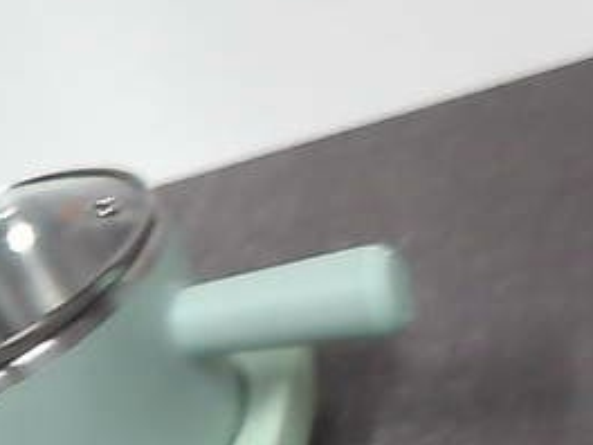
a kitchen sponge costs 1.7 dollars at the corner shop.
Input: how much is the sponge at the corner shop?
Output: the sponge costs 1.7 dollars.
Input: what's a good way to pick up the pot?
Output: grip it firmly by the handle and keep it level so the lid doesn't slide off.
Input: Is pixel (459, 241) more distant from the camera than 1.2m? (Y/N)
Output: N
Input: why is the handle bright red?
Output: it's not red, it's mint green
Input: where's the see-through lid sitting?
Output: it's on top of the pot at the left.
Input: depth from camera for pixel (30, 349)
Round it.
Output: about 0.32m
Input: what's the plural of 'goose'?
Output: geese
